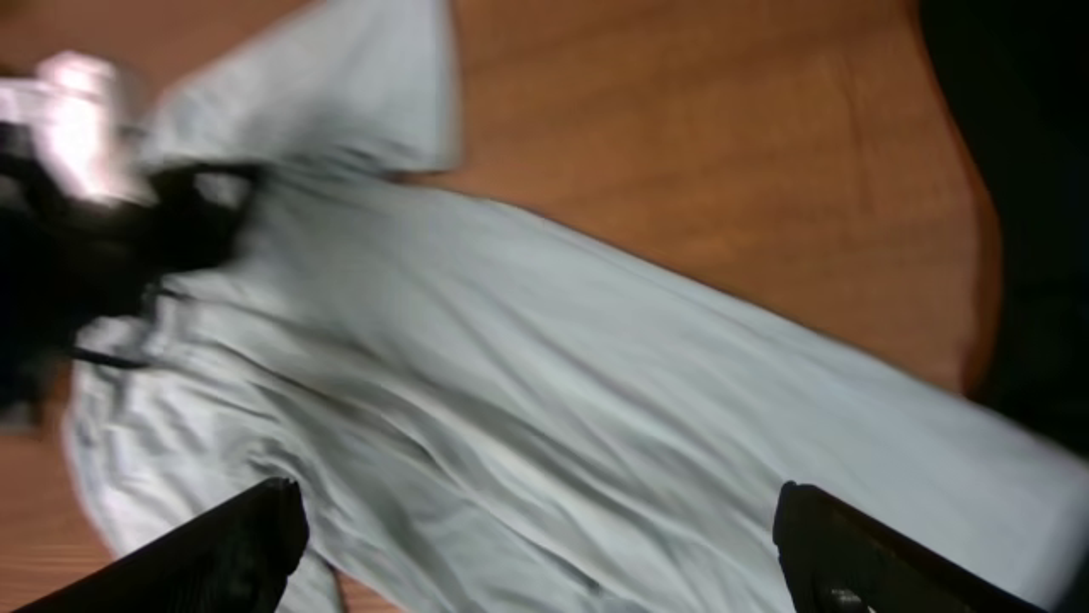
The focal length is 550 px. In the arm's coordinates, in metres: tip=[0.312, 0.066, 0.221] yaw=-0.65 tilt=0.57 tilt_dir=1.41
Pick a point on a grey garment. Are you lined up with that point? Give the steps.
Grey garment: pixel (541, 418)
Where the gripper would land: (657, 392)
Gap right in the picture ~ -0.070 m
Gap up in the picture ~ -0.018 m
Picture right, in the arm's axes = (cos(yaw), sin(yaw)) = (cos(-0.65), sin(-0.65)) = (0.796, -0.605)
Picture up, in the arm's axes = (-sin(yaw), cos(yaw)) = (0.605, 0.796)
Move = gap right * picture right + gap up * picture up = -0.070 * (0.796, -0.605) + (-0.018) * (0.605, 0.796) = (-0.067, 0.028) m
New position = tip + move = (0.312, 0.066) + (-0.067, 0.028) = (0.245, 0.094) m
Length of the move = sqrt((-0.067)**2 + 0.028**2) = 0.073 m
Lined up (within 0.02 m)? 0.073 >= 0.02, so no
